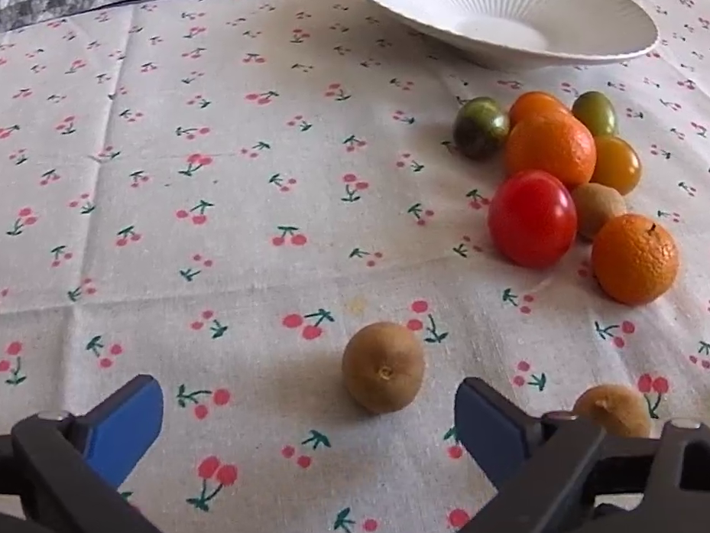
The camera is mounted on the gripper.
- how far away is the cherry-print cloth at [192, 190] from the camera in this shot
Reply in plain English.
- In this image, the depth of the cherry-print cloth at [192, 190] is roughly 25.7 centimetres.
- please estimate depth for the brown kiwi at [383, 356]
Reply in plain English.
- The camera sees the brown kiwi at [383, 356] at a depth of 16.9 centimetres.
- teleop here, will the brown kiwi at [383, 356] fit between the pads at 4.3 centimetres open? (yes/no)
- yes
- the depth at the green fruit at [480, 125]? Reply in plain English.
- Seen from the camera, the green fruit at [480, 125] lies at a depth of 25.7 centimetres.
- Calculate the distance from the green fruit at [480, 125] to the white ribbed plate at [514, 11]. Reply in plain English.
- The segment joining the green fruit at [480, 125] and the white ribbed plate at [514, 11] has a length of 19.6 centimetres.
